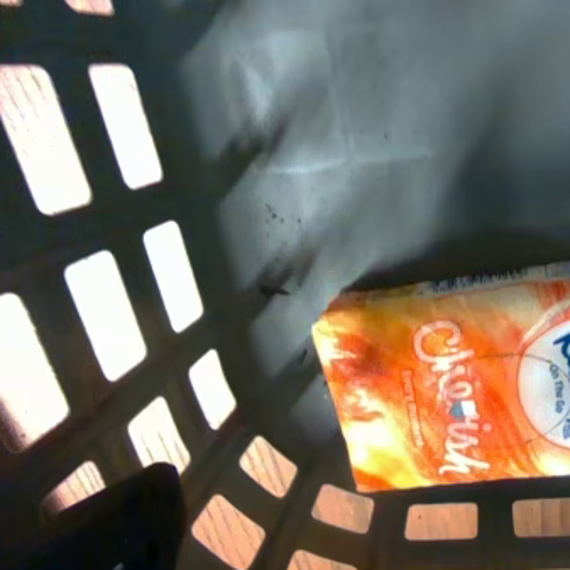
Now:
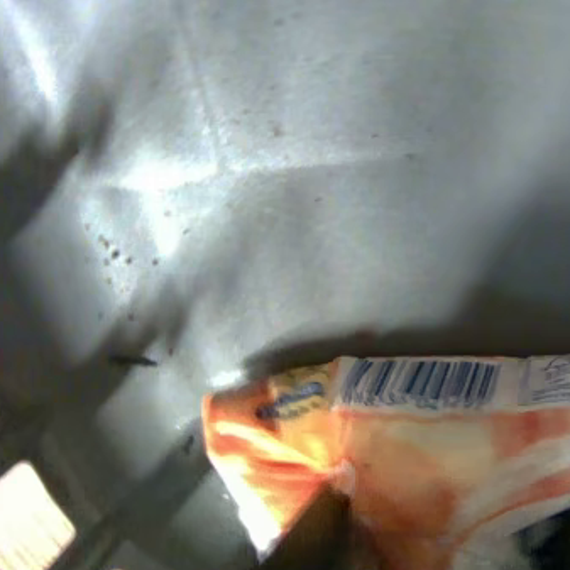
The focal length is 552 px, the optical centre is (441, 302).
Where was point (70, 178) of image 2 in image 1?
[254, 167]
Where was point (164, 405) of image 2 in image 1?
[291, 324]
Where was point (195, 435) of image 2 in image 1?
[308, 349]
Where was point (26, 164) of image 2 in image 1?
[231, 158]
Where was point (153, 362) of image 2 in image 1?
[287, 293]
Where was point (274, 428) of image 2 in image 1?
[380, 320]
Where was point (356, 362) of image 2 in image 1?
[427, 284]
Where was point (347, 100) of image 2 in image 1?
[429, 118]
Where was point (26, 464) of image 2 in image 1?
[214, 351]
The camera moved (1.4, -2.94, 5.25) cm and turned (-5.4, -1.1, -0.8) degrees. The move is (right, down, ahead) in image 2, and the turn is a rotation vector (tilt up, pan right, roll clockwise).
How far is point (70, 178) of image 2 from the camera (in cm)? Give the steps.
In image 1: (254, 167)
Lens distortion: small
Corrected for the turn = (254, 167) rotated by (5.4, 1.1, 0.8) degrees = (263, 109)
Disparity in x = 263 - 70 = 193 px
Pixels from centre = 263 - 441 = -178 px
Depth = (focal length * move right - pixels from centre * move ahead) / disparity = (552 * 1.4 - (-178) * 5.25) / 193 = (772.8 - (-934.5)) / 193 = 1707.3 / 193 = 8.8 cm
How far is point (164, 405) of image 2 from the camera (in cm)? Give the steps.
In image 1: (291, 324)
Lens distortion: small
Corrected for the turn = (291, 324) rotated by (5.4, 1.1, 0.8) degrees = (302, 270)
Disparity in x = 302 - 164 = 138 px
Pixels from centre = 302 - 441 = -139 px
Depth = (focal length * move right - pixels from centre * move ahead) / disparity = (552 * 1.4 - (-139) * 5.25) / 138 = (772.8 - (-729.75)) / 138 = 1502.55 / 138 = 10.9 cm
